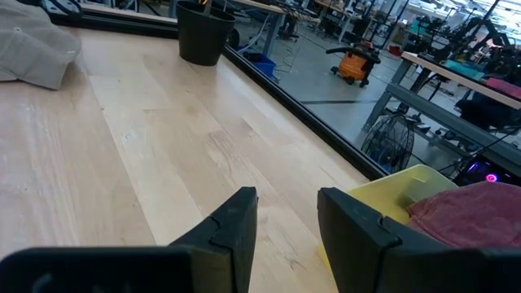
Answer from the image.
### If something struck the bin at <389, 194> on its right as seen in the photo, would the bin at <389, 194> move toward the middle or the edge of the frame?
the middle

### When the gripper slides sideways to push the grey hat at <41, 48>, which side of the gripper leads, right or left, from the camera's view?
left

